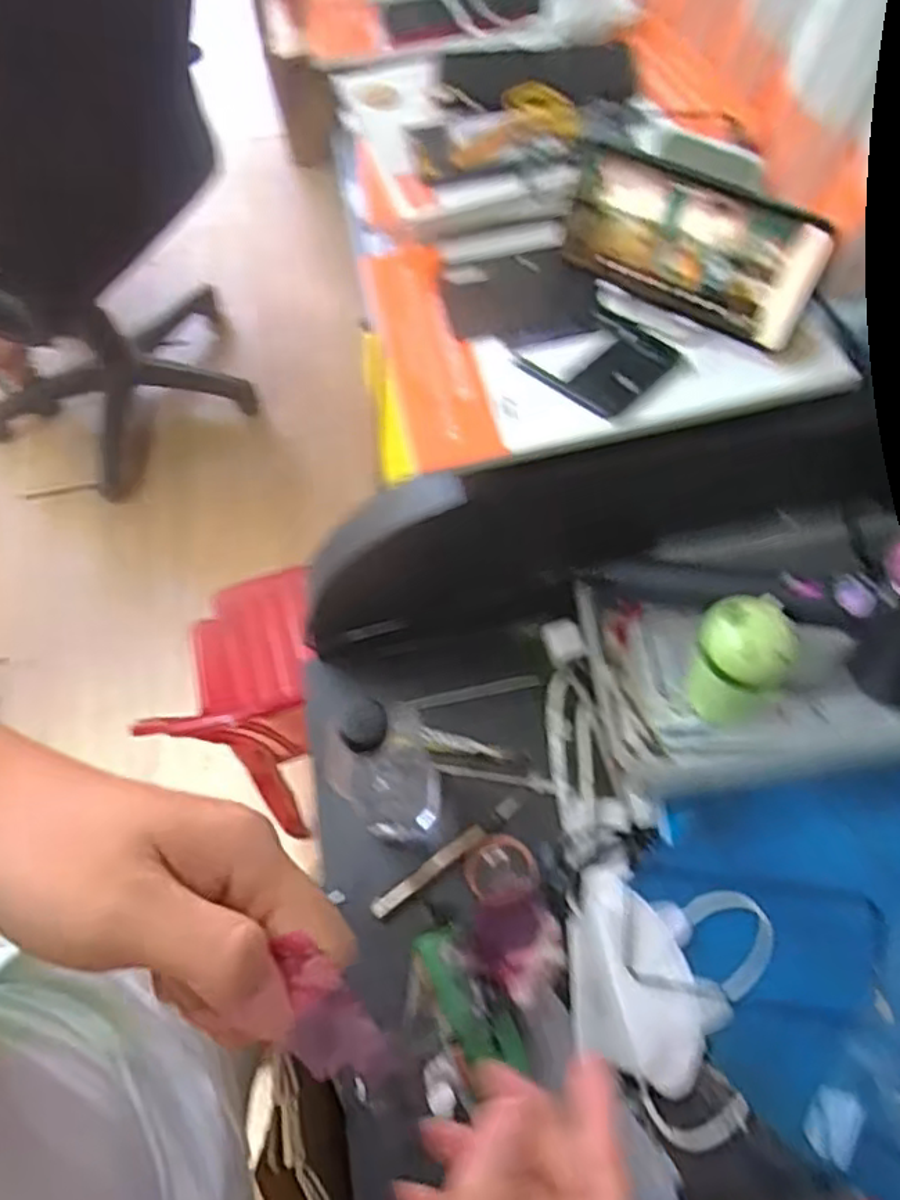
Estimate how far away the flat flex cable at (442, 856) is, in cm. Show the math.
Edges: (373, 916), (520, 799)
True size ≈ 13.9 cm
Size in pixels = √((520 − 373)² + (916 − 799)²) = 188 px
Focal length ≈ 800 px
Depth = focal length × true size / size in pixels = 800 × 13.9 / 188 = 59.1 cm
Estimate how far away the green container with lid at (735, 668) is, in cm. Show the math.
Edges: (735, 596), (735, 720)
True size ≈ 7.8 cm
Size in pixels = 720 − 596 = 124 px
Depth = focal length × true size / size in pixels = 800 × 7.8 / 124 = 50.3 cm
